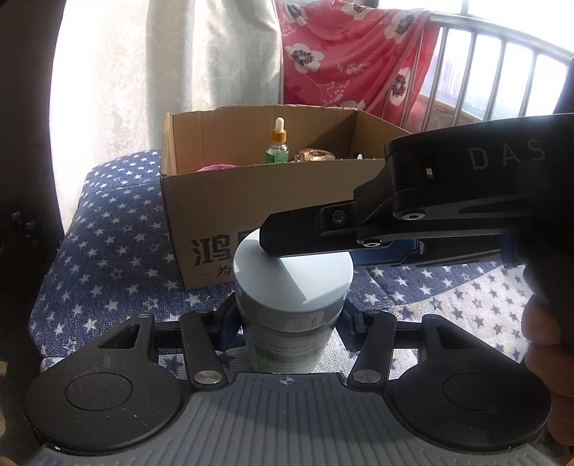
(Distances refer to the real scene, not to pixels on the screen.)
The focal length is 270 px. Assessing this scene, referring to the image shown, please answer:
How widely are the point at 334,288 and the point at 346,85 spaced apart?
1.361 meters

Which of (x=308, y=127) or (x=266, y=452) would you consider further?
(x=308, y=127)

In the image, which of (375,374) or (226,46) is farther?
(226,46)

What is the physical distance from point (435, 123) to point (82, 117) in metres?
1.250

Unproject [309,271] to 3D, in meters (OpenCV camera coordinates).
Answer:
(0.008, 0.013, 0.096)

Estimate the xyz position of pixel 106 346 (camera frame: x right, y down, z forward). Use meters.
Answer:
(-0.059, 0.036, 0.068)

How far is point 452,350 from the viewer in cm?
6.6

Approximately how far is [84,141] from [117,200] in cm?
16.6

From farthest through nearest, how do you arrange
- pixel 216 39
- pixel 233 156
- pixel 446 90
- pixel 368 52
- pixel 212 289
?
1. pixel 368 52
2. pixel 446 90
3. pixel 216 39
4. pixel 233 156
5. pixel 212 289

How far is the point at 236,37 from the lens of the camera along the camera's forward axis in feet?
2.701

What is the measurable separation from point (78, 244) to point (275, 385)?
30.2 cm

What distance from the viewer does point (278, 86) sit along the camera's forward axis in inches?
41.24

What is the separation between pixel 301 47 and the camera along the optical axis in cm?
121.0

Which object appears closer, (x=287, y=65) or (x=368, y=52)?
(x=368, y=52)

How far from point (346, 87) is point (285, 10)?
0.653 meters

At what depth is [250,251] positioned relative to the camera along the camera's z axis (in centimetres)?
10.2

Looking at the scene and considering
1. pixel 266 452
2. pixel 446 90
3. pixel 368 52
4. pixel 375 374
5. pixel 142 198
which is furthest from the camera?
pixel 368 52

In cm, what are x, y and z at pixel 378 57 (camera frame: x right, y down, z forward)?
(43.0, -84.7, 101.3)

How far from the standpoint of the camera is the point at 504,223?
0.054 meters

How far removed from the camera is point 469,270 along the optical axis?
10.83 inches

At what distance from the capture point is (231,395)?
0.056m

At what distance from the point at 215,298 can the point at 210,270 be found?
0.024 m

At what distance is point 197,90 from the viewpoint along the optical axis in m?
0.837
